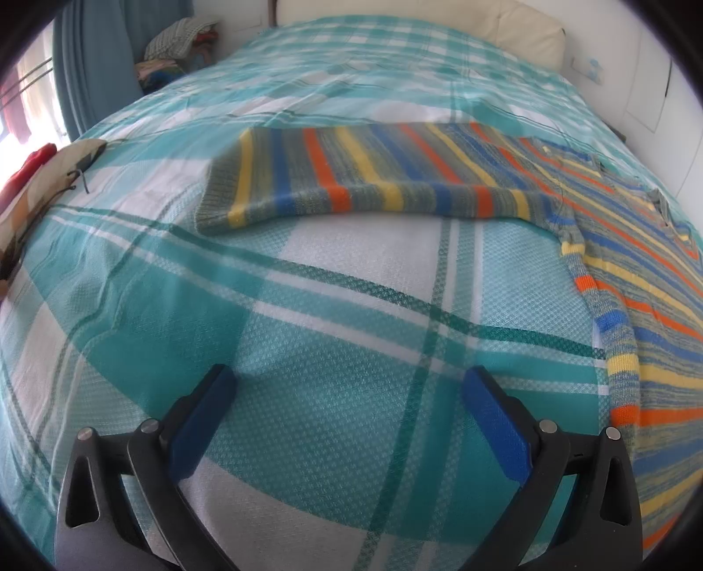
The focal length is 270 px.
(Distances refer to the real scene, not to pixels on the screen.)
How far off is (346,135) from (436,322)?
0.509 ft

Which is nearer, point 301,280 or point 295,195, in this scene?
point 301,280

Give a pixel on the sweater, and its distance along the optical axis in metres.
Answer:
(374, 176), 0.153 metres

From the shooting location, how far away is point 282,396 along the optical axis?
8.6 cm

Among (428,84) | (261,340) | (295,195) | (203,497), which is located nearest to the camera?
(203,497)

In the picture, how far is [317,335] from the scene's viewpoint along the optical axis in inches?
3.91

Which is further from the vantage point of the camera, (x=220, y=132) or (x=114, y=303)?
(x=220, y=132)

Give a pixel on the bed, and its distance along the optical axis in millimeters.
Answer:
(308, 308), 107 millimeters

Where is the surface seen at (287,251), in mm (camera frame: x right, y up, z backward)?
(-28, 18, -124)

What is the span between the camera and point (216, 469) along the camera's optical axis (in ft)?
0.225

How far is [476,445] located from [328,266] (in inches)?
3.71

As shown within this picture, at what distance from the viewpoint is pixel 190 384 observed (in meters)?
0.090

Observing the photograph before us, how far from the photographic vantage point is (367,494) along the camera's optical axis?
6.8cm

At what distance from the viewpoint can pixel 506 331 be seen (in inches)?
3.96

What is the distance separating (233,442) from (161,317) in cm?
6.6

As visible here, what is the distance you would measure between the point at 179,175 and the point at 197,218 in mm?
81

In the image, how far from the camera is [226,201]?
0.459 feet

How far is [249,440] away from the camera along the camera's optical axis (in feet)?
0.252

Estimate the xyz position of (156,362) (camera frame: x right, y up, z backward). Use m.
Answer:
(-0.081, -0.031, -0.091)
